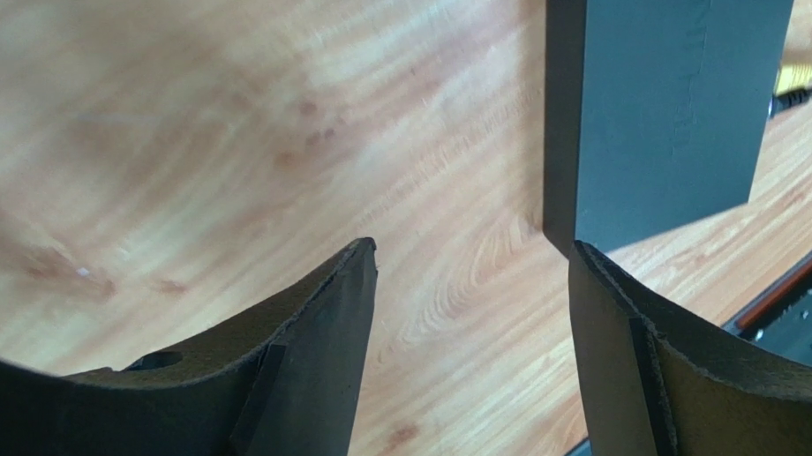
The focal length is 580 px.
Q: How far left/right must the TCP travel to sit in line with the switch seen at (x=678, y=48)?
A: 7.5 centimeters to the right.
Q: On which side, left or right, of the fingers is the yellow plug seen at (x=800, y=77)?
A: Right.
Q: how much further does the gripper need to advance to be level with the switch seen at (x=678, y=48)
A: 9.3 centimeters.
